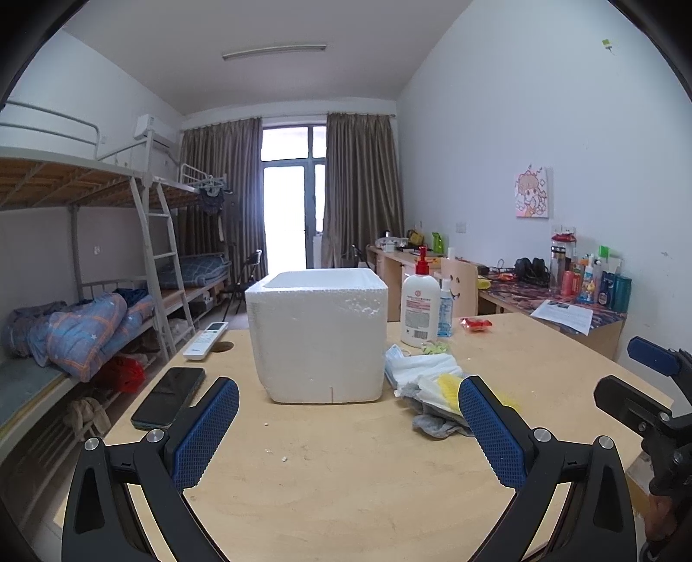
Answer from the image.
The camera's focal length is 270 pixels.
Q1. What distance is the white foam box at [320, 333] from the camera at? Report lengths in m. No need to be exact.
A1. 0.31 metres

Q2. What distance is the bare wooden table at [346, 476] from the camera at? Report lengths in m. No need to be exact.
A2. 0.22 metres

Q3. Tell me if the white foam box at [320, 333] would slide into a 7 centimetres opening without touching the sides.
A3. no

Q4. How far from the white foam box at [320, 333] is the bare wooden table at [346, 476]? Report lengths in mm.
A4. 164 millimetres

